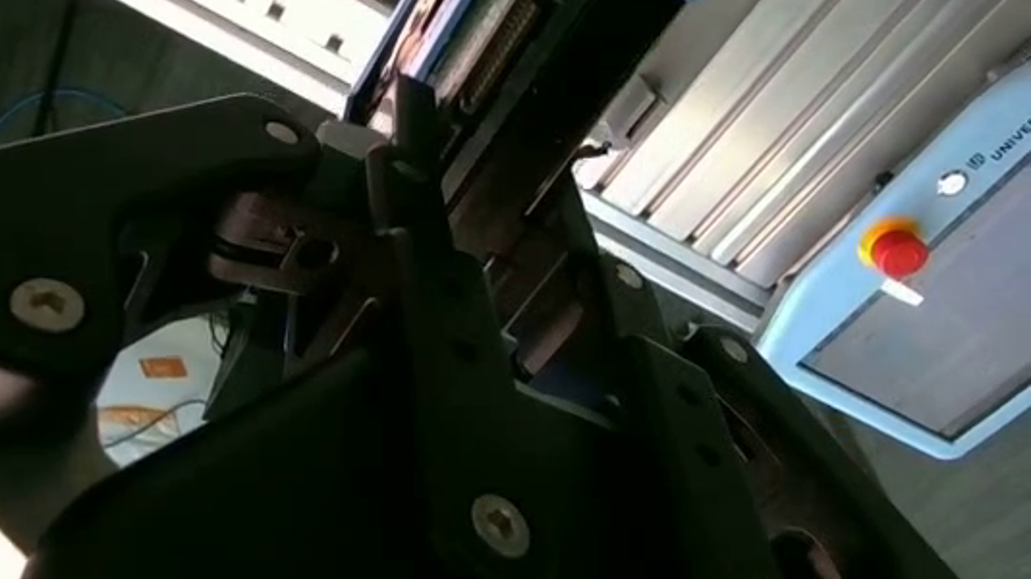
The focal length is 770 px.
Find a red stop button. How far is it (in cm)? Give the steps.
Location: (896, 251)
Opposite edges: (872, 224), (918, 270)
Apparent span = sqrt((918 - 872)**2 + (270 - 224)**2) = 65 px
Actual span ~ 3.8 cm
Distance from the camera = focal length * actual span / apparent span = 770 * 3.8 / 65 = 45.0 cm
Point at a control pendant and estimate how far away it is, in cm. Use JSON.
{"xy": [954, 317], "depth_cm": 51.8}
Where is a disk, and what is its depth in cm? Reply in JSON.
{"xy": [529, 10], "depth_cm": 13.6}
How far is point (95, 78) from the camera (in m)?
1.355
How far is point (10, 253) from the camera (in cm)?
7.3
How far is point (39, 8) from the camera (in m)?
1.293
